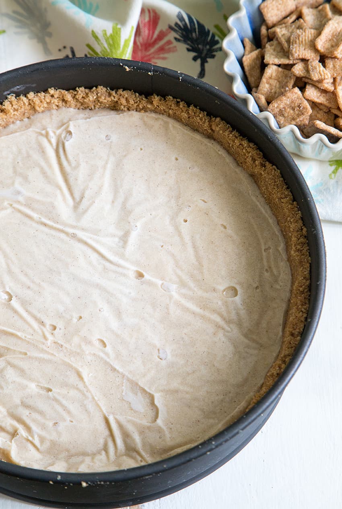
Is the spot at pixel x=24, y=32 farther from the camera than the spot at pixel x=13, y=430, or is it the other way around? the spot at pixel x=24, y=32
what depth is the cereal square at pixel x=290, y=109 at 44.4 cm
Depth to the spot at pixel x=15, y=336, please. 42.2 cm
